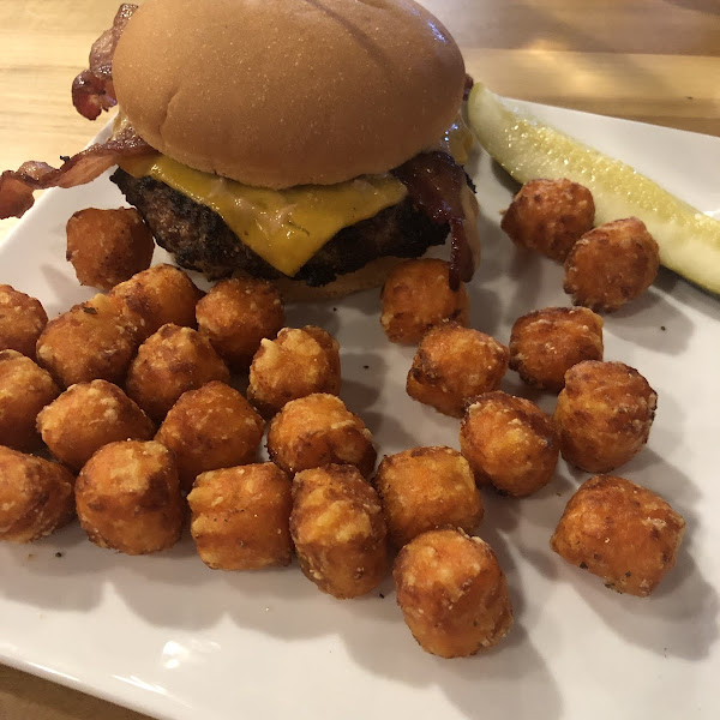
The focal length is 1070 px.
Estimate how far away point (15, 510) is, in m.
0.269
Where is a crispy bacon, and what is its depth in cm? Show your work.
Location: (442, 204)
Opposite edges: (423, 153), (469, 280)
Size in pixels = sqrt((469 - 423)^2 + (280 - 153)^2) = 135 px
Real size ≈ 4.1 cm
Distance = focal length * real size / size in pixels = 1070 * 4.1 / 135 = 32.5 cm
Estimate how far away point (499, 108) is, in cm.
39.4
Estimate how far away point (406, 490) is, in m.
0.274
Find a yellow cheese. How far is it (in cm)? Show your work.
Location: (291, 207)
Opposite edges: (123, 168), (466, 159)
Size in pixels = sqrt((466 - 123)^2 + (168 - 159)^2) = 343 px
Real size ≈ 10.1 cm
Distance = focal length * real size / size in pixels = 1070 * 10.1 / 343 = 31.5 cm
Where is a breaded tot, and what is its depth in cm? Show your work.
Location: (339, 531)
Opposite edges: (323, 467), (355, 597)
Size in pixels = sqrt((355 - 323)^2 + (597 - 467)^2) = 134 px
Real size ≈ 3.3 cm
Distance = focal length * real size / size in pixels = 1070 * 3.3 / 134 = 26.4 cm
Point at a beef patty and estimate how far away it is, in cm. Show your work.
Location: (231, 253)
Opposite edges: (127, 201), (444, 241)
Size in pixels = sqrt((444 - 127)^2 + (241 - 201)^2) = 320 px
Real size ≈ 9.7 cm
Distance = focal length * real size / size in pixels = 1070 * 9.7 / 320 = 32.4 cm
